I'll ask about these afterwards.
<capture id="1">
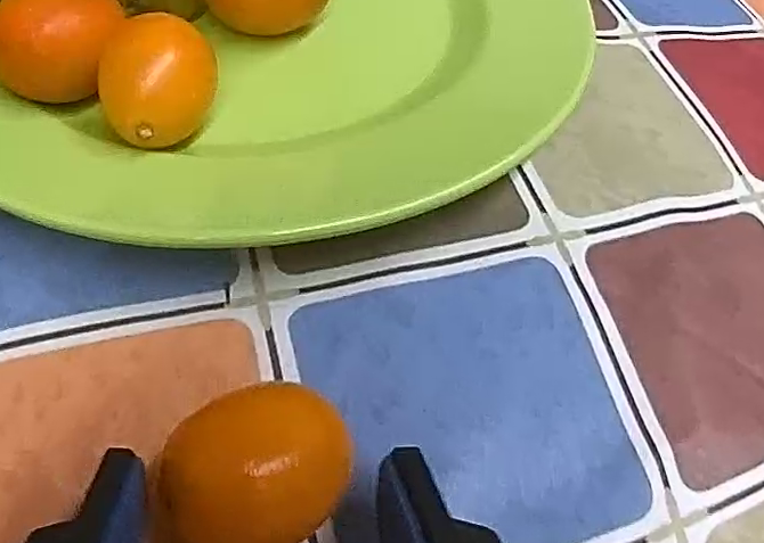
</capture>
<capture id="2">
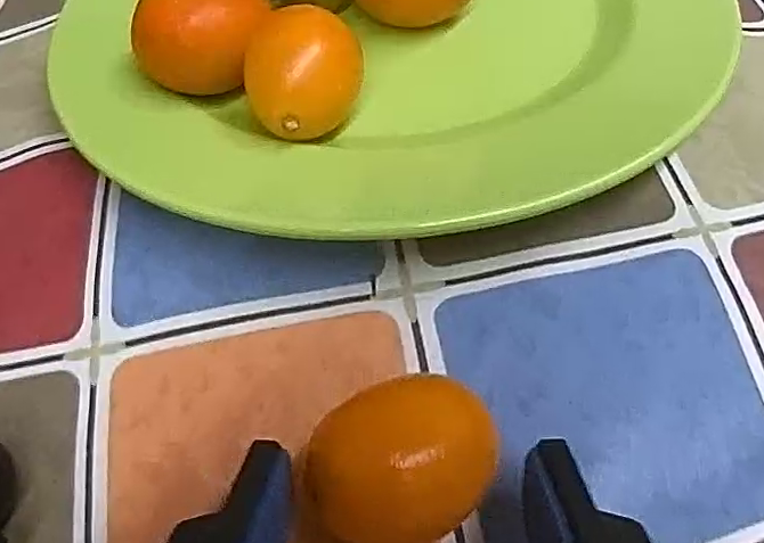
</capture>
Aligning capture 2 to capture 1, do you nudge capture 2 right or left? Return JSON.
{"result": "left"}

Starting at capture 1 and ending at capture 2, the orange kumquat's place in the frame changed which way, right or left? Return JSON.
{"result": "right"}

